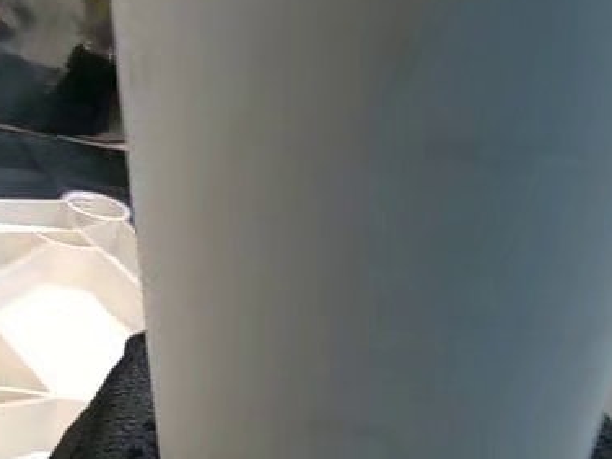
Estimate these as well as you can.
Has the surface at (549, 297) got more than 0.12 m of space between it and the camera? Write 1 for yes and 0 for no.
0
How much is the distance from the surface at (539, 355) to the surface at (419, 360)? Reply in plain English.
~0.011 m
From the camera's viewpoint, is the surface at (419, 360) closer in than the surface at (30, 225)? Write 1 for yes and 0 for no.
1
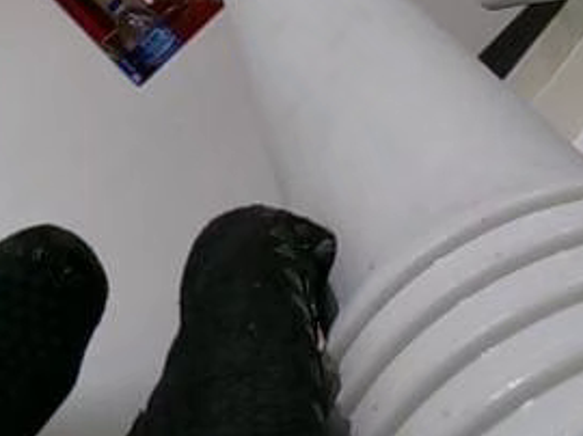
Has the surface at (445, 83) got more than 0.07 m of space between it and the camera? Write 1 for yes and 0 for no.
1
How much is the distance from the surface at (476, 421) to the surface at (214, 227)? Reply in plain English.
~0.035 m
From the camera's viewpoint, is the surface at (59, 346) closer in than the surface at (253, 344)? Write 1 for yes and 0 for no.
0
